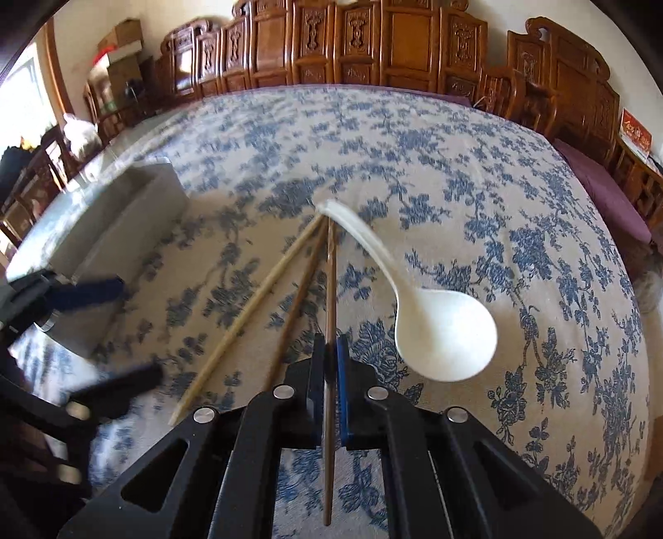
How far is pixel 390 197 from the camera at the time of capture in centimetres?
22.0

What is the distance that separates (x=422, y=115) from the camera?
0.361 meters

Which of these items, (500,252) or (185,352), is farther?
(500,252)

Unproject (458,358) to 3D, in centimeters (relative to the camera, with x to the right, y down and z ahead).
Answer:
(7.2, 4.4, 12.6)

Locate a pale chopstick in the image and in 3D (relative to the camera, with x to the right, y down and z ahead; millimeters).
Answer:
[253, 307], at (-50, 18, 162)

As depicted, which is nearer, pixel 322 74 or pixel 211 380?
pixel 211 380

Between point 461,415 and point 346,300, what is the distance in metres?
0.105

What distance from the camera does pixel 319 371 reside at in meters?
0.093

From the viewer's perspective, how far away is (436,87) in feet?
2.687

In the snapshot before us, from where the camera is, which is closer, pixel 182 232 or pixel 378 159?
pixel 182 232

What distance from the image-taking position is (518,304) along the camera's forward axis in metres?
0.148

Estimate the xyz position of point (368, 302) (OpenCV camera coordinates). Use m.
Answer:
(0.024, 0.014, 0.160)

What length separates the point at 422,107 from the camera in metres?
0.393

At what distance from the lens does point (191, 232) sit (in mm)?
212

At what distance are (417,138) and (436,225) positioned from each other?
0.604 ft

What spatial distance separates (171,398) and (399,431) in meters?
0.140

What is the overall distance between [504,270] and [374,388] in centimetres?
15.2

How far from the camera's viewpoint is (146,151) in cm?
39.5

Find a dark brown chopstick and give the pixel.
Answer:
[330,274]

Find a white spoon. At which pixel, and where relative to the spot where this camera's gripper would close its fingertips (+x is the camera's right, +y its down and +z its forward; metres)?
(444, 336), offset (0.065, -0.004, 0.006)
